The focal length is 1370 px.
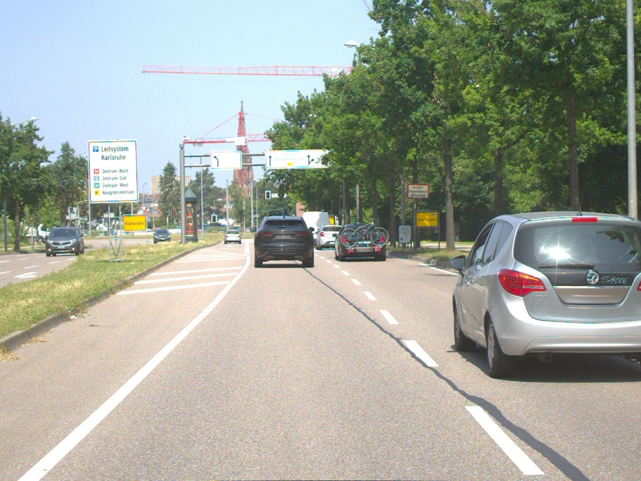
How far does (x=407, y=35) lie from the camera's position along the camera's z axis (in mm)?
54751

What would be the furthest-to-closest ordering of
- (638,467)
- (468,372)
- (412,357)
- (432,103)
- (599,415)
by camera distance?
(432,103), (412,357), (468,372), (599,415), (638,467)

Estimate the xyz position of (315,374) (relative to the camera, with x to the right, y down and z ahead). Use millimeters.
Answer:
(-43, 1305, 13442)

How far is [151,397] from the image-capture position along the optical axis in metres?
11.6

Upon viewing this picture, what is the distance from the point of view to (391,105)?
55.1 m

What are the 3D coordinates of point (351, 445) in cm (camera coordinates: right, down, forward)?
(20, 136, 918)

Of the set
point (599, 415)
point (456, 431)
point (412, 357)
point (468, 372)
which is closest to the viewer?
point (456, 431)

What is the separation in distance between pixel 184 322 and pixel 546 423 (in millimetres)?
10396

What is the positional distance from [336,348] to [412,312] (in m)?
6.23

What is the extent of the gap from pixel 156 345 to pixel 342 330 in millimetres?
3157

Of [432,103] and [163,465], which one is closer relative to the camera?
[163,465]

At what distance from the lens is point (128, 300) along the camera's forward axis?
985 inches

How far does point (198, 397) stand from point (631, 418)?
362cm

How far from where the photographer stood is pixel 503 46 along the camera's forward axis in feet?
107

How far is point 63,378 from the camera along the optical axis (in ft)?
42.5

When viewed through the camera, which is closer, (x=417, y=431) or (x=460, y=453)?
(x=460, y=453)

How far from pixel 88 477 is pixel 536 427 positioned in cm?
348

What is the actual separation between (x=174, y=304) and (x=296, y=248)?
1877 cm

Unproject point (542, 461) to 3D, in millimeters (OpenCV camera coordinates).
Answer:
(1405, 1388, 8681)

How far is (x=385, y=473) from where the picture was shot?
8209 mm

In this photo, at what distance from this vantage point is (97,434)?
9.67 metres

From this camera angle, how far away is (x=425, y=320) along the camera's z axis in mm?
20504

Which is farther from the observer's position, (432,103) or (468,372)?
(432,103)
